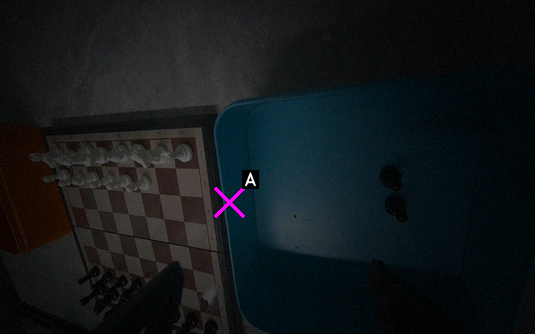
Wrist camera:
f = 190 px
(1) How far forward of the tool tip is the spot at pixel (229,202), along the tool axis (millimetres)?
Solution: The spot at pixel (229,202) lies ahead of the gripper tips, along the gripper axis, by 61 millimeters.
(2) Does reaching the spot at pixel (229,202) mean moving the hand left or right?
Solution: To reach the spot at pixel (229,202), the hand has to go left.
